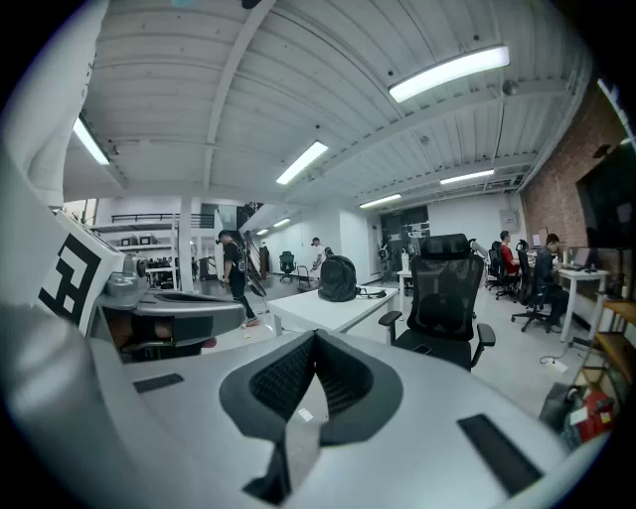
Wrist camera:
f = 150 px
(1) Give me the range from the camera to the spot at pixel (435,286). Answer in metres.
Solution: 0.888
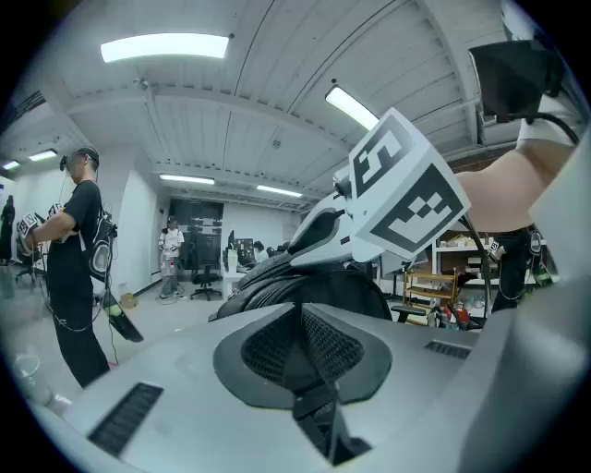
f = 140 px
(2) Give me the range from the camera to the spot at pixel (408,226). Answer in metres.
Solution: 0.075
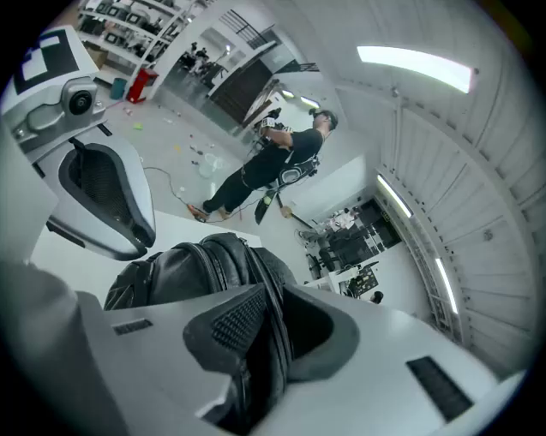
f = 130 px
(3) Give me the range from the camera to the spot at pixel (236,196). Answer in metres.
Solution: 1.284
